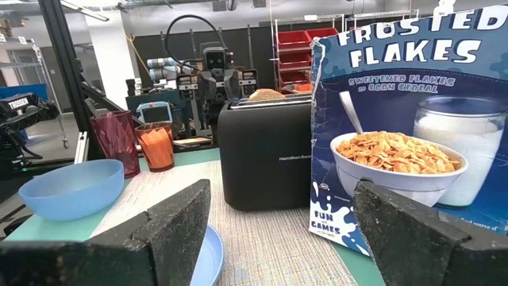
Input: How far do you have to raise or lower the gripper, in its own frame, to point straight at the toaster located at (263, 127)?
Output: 5.3 centimetres down
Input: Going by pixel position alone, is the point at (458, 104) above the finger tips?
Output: Yes
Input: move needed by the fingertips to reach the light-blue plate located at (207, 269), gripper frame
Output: 6.8 centimetres left; 19.6 centimetres down; 14.1 centimetres forward
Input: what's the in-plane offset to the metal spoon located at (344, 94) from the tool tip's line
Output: 9.7 centimetres right; 0.4 centimetres up
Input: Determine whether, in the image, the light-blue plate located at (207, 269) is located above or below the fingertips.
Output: Below
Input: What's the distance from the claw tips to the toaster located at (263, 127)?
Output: About 26.9 centimetres
